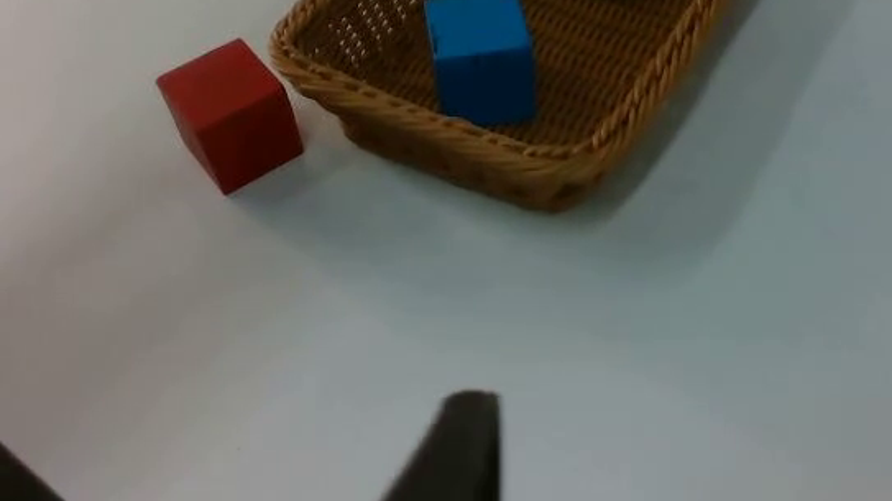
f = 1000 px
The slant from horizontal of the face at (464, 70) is 88 degrees.
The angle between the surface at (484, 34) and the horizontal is 0 degrees.
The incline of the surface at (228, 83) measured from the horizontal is 0 degrees.
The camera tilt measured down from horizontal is 52 degrees.
